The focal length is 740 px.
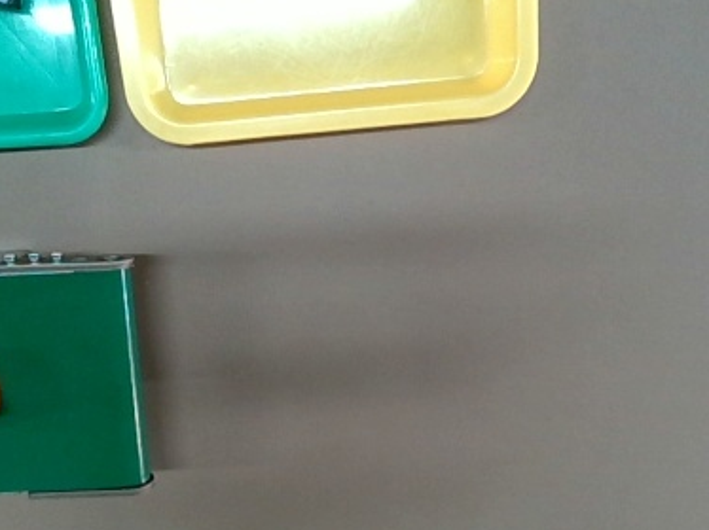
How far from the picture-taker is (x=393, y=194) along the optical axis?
52.1 cm

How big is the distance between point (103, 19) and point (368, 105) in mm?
180

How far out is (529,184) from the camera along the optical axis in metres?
0.53

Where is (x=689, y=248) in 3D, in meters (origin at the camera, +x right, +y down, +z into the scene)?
(0.244, -0.011, 0.548)

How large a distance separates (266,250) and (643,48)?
0.29m

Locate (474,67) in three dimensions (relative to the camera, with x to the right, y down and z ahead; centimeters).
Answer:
(8.0, -13.2, 50.7)

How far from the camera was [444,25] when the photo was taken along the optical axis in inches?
19.67

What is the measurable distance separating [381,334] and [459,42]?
0.21 m

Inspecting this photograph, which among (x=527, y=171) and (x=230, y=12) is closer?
(x=230, y=12)

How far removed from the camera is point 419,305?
0.54m

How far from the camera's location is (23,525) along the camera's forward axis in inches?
21.61

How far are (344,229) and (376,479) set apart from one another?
0.20 meters

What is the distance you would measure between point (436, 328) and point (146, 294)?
212 millimetres

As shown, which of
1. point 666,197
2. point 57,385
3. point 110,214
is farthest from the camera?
point 666,197

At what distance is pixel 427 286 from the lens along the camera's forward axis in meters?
0.54

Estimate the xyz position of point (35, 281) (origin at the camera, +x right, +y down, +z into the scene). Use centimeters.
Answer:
(-19.8, 1.0, 44.6)

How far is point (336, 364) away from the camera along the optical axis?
54.3cm

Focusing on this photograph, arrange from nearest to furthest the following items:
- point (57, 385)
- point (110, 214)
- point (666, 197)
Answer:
point (57, 385), point (110, 214), point (666, 197)

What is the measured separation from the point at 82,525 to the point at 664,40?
0.55 meters

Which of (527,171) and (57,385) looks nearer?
(57,385)

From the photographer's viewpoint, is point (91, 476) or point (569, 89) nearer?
point (91, 476)

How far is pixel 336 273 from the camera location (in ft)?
1.73

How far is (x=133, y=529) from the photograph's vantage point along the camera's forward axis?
0.56 m
